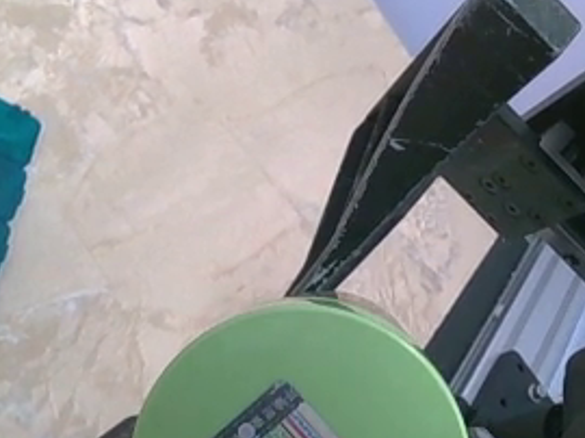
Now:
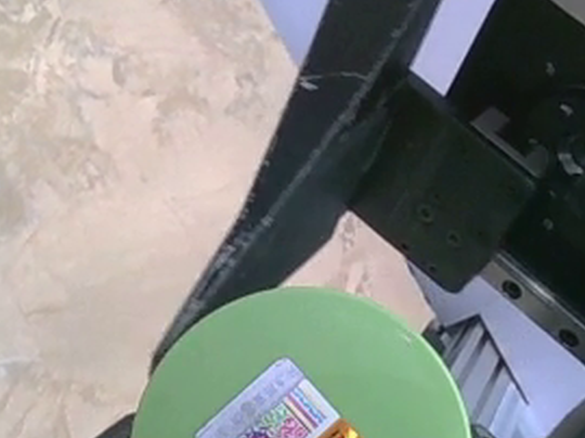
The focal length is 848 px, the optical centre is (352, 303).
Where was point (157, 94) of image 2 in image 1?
[203, 12]
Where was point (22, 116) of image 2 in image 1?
[68, 51]
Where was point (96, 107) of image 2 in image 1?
[142, 33]
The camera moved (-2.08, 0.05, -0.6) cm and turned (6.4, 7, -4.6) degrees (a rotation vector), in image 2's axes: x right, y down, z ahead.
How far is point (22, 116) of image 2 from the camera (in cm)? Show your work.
In image 1: (68, 51)
Lens distortion: small
With the camera's turn undone = (68, 51) rotated by (-6.4, -7, 4.6) degrees = (-24, 115)
Parallax in x = -24 - 22 = -46 px
Pixels from centre = -24 - 352 = -376 px
Depth = (focal length * move right - pixels from centre * move ahead) / parallax = (848 * (-2.08) - (-376) * (-0.6)) / (-46) = (-1763.84 - 225.6) / (-46) = -1989.44 / (-46) = 43.2 cm
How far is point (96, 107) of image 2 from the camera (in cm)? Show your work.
In image 1: (142, 33)
Lens distortion: small
With the camera's turn undone = (142, 33) rotated by (-6.4, -7, 4.6) degrees = (55, 106)
Parallax in x = 55 - 96 = -41 px
Pixels from centre = 55 - 352 = -297 px
Depth = (focal length * move right - pixels from centre * move ahead) / parallax = (848 * (-2.08) - (-297) * (-0.6)) / (-41) = (-1763.84 - 178.2) / (-41) = -1942.04 / (-41) = 47.4 cm
